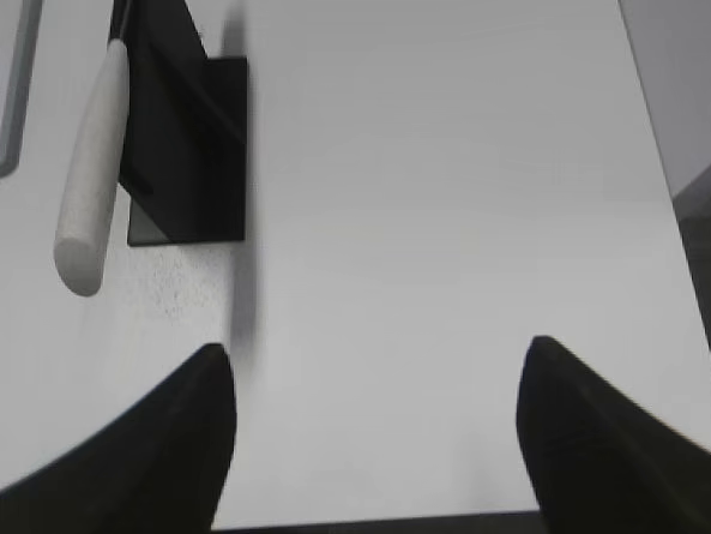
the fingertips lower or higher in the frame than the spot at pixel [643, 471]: higher
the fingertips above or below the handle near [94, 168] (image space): below
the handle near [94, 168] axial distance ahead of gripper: 15.8 cm
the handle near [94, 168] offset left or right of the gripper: left by 12.3 cm
